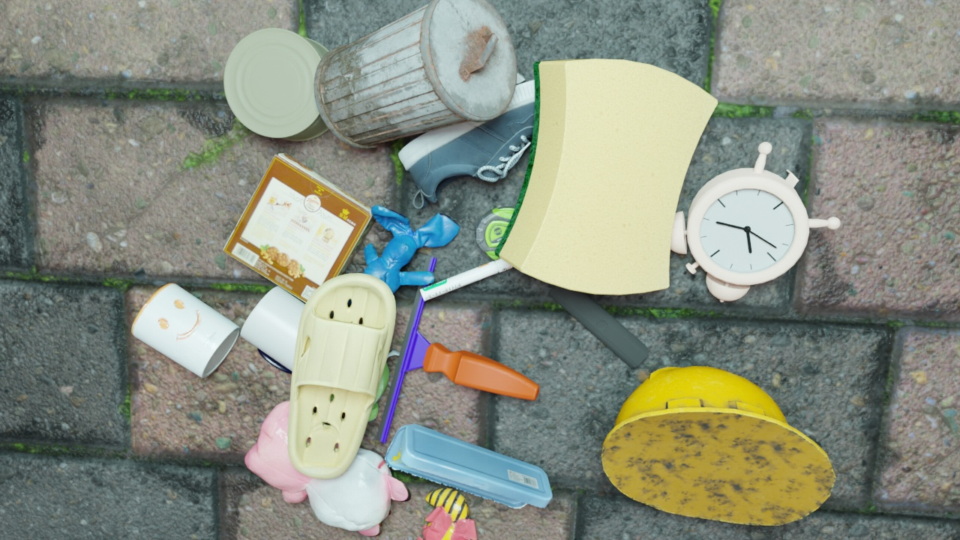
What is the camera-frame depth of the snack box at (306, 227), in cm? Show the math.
Opposite edges: (250, 199), (349, 260)
Real size across the line of sight ≈ 14.7 cm
Size in the image = √((349 - 250)² + (260 - 199)²) = 116 px
Focal length ≈ 690 px
Depth = focal length × real size / size in the image = 690 × 14.7 / 116 = 87.4 cm
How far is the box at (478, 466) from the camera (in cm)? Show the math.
Opposite edges: (390, 442), (552, 495)
Real size across the line of sight ≈ 21.7 cm
Size in the image = √((552 - 390)² + (495 - 442)²) = 170 px
Depth = focal length × real size / size in the image = 690 × 21.7 / 170 = 88.1 cm
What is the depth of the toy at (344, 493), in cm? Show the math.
Opposite edges: (266, 417), (406, 500)
Real size across the line of sight ≈ 21.4 cm
Size in the image = √((406 - 266)² + (500 - 417)²) = 163 px
Depth = focal length × real size / size in the image = 690 × 21.4 / 163 = 90.6 cm
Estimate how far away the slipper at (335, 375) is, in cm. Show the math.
Opposite edges: (356, 272), (319, 478)
Real size across the line of sight ≈ 24.6 cm
Size in the image = √((356 - 319)² + (478 - 272)²) = 209 px
Depth = focal length × real size / size in the image = 690 × 24.6 / 209 = 81.2 cm
